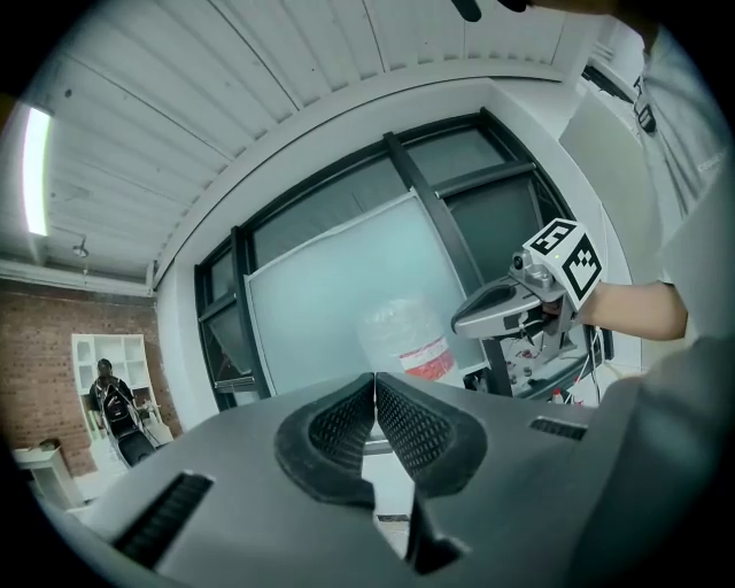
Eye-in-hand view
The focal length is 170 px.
Q1. nearer the camera? point (442, 252) or the bottle at (402, 338)
A1. the bottle at (402, 338)

Q2. Let me know whether point (403, 229) is farther from the camera than 46cm. Yes or no?
A2. yes

Q3. How far is point (351, 339) from me, looking through this camera? [centimetres]
A3. 113.4cm

Q4. point (524, 273) vs point (434, 284), which is further away
A4. point (434, 284)

Q5. Distance to point (379, 299) exceeds distance to point (432, 369) by how much? [centimetres]
A5. 68.5cm

Q6. What's the 3D distance the bottle at (402, 338) to point (432, 369)? [centimetres]
A6. 11.9cm

Q7. Estimate, in the real 3D scene, the distance from point (524, 273) to point (403, 229). [centimetres]
A7. 101.1cm

